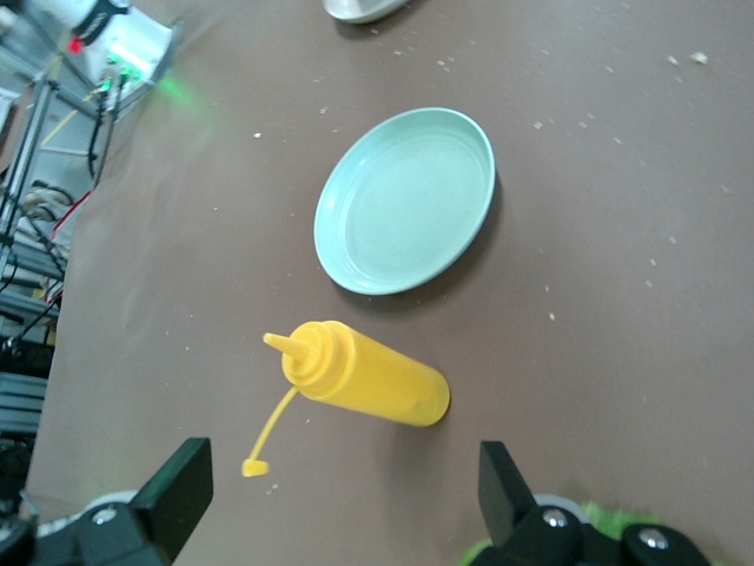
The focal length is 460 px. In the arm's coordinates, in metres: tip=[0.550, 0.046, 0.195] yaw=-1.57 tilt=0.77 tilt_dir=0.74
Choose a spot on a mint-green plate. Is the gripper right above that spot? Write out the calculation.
Mint-green plate: pixel (407, 197)
Where the gripper would land: (518, 466)
Offset right in the image ~ -0.076 m
Offset up in the image ~ 0.253 m
Image right, in the arm's axes = (cos(yaw), sin(yaw)) = (cos(-1.57), sin(-1.57)) = (0.001, -1.000)
Image up, in the arm's axes = (-sin(yaw), cos(yaw)) = (1.000, 0.001)
Move = offset right * image right + offset up * image up = -0.076 * (0.001, -1.000) + 0.253 * (1.000, 0.001) = (0.253, 0.076) m
Goal = tip + move = (0.550, 0.046) + (0.253, 0.076) = (0.803, 0.122) m
Distance to move = sqrt(0.253**2 + 0.076**2) = 0.264 m
Lined up (within 0.02 m)? 0.264 >= 0.02, so no
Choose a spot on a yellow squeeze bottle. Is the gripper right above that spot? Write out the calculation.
Yellow squeeze bottle: pixel (342, 368)
Where the gripper would land: (518, 466)
Offset right in the image ~ -0.052 m
Offset up in the image ~ 0.050 m
Image right, in the arm's axes = (cos(yaw), sin(yaw)) = (cos(-1.57), sin(-1.57)) = (0.001, -1.000)
Image up, in the arm's axes = (-sin(yaw), cos(yaw)) = (1.000, 0.001)
Move = offset right * image right + offset up * image up = -0.052 * (0.001, -1.000) + 0.050 * (1.000, 0.001) = (0.050, 0.052) m
Goal = tip + move = (0.550, 0.046) + (0.050, 0.052) = (0.600, 0.098) m
Distance to move = sqrt(0.050**2 + 0.052**2) = 0.072 m
Lined up (within 0.02 m)? 0.072 >= 0.02, so no
